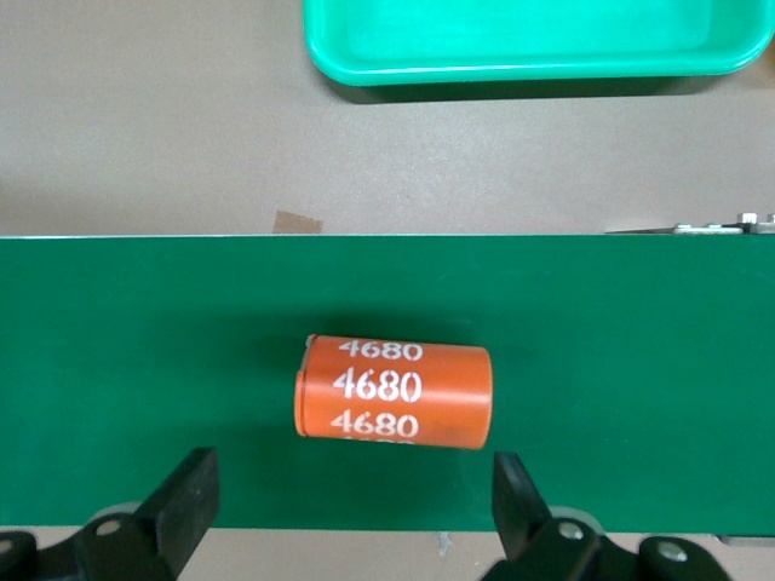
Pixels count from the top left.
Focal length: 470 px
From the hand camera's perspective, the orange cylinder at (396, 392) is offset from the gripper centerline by 22 mm up.
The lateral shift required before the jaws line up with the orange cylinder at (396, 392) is 13 mm to the right.
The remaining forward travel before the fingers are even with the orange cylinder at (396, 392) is 11 mm.
